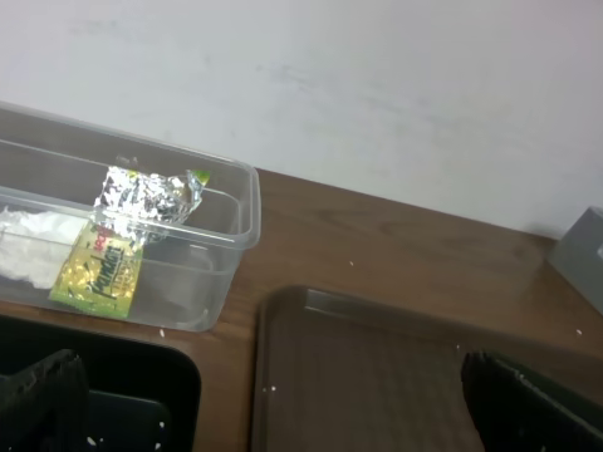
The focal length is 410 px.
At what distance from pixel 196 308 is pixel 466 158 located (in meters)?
0.529

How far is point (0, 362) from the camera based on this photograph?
0.760ft

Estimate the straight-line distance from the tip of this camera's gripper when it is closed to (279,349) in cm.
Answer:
23.9

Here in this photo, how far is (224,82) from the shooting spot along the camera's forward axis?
556 mm

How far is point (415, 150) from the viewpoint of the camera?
2.125 feet

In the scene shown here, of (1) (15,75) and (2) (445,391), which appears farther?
(1) (15,75)

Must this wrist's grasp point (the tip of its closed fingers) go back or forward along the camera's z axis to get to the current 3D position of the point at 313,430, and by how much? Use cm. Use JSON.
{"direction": "forward", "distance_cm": 17.9}

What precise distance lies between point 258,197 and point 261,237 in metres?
0.147

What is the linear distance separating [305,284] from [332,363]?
0.100 metres

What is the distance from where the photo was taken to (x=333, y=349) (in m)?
0.346

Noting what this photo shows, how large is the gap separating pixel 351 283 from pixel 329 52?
317 mm

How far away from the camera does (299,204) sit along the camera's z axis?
0.566 m

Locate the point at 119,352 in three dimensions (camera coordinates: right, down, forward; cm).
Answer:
(-10.9, 7.6, 23.6)

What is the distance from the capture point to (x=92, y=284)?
0.278m

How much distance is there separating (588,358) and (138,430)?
0.448 m

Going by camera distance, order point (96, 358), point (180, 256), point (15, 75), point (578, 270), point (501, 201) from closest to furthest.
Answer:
point (96, 358) → point (180, 256) → point (15, 75) → point (578, 270) → point (501, 201)

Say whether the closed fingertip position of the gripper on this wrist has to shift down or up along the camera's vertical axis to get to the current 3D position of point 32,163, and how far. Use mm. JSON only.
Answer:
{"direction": "up", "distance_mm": 89}

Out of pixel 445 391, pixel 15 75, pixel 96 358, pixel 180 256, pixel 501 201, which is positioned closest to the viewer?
pixel 96 358

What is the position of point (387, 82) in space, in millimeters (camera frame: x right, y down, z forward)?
(121, -204, 587)

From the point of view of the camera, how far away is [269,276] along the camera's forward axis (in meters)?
0.405

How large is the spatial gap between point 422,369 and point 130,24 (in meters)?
0.520

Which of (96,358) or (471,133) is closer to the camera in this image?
(96,358)

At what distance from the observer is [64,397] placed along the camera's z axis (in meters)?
0.084

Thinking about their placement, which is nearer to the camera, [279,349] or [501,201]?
[279,349]

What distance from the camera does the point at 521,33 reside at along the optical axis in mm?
577

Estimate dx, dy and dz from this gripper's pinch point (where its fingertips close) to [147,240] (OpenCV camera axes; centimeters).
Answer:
(-9.1, -2.5, 16.1)

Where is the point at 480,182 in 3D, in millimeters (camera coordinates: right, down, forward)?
(294, -71, 694)
